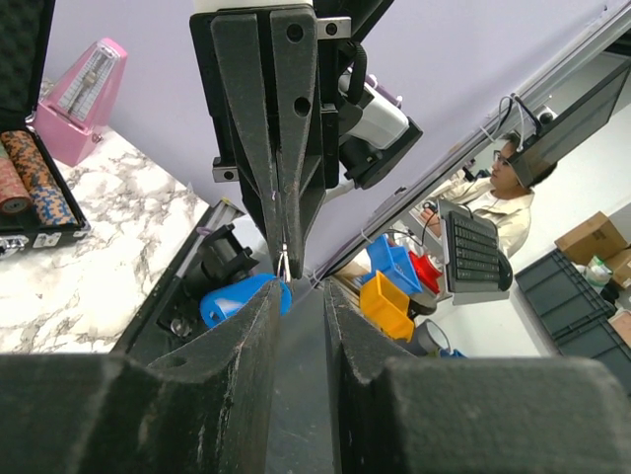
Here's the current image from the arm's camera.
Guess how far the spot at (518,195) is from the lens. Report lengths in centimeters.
159.6cm.
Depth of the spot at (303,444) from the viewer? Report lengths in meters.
0.625m.
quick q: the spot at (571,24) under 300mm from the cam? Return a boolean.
False
